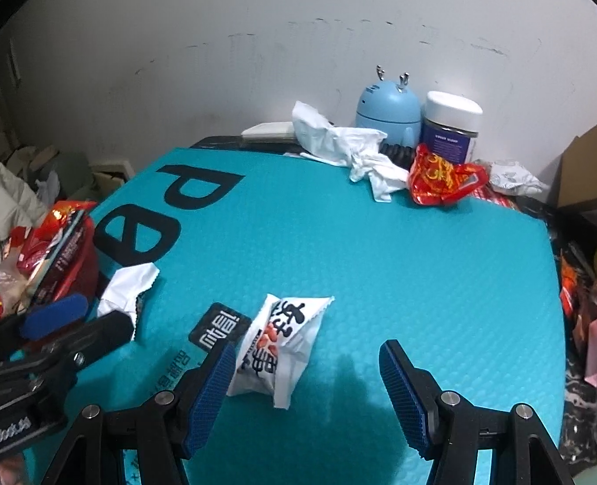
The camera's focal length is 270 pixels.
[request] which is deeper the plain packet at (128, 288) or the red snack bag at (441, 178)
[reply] red snack bag
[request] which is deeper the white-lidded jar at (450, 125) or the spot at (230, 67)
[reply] spot at (230, 67)
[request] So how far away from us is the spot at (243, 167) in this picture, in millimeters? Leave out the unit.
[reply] 351
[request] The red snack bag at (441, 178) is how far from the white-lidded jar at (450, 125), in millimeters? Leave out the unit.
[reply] 76
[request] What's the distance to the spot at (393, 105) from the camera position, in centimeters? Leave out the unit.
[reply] 26.8
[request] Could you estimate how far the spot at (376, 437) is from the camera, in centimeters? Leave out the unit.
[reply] 11.9
